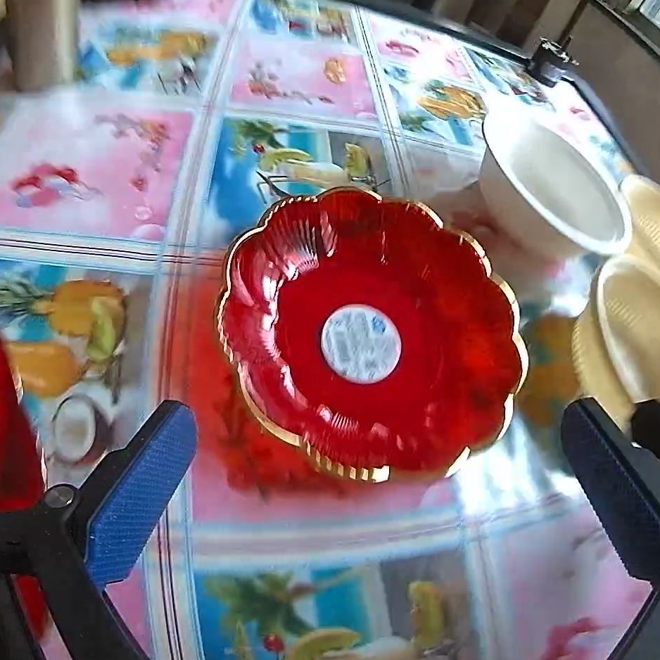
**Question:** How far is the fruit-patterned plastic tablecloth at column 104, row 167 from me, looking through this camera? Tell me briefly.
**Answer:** The fruit-patterned plastic tablecloth sits about 24.6 cm away.

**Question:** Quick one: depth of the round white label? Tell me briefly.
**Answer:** Its depth is about 25.0 cm.

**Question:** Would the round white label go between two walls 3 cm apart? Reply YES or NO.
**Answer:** NO

